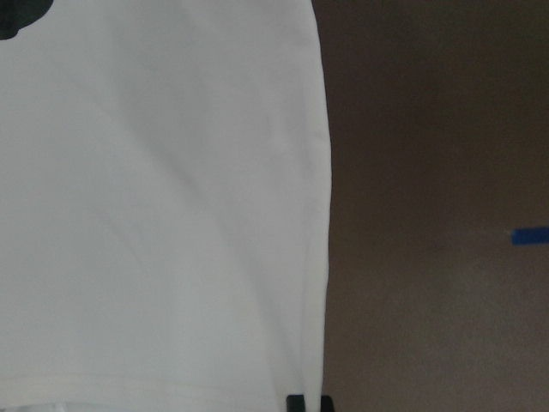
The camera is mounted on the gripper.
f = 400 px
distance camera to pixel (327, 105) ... 244 mm.
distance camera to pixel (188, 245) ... 259 mm.
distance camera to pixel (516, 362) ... 248 mm.
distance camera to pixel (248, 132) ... 250 mm.
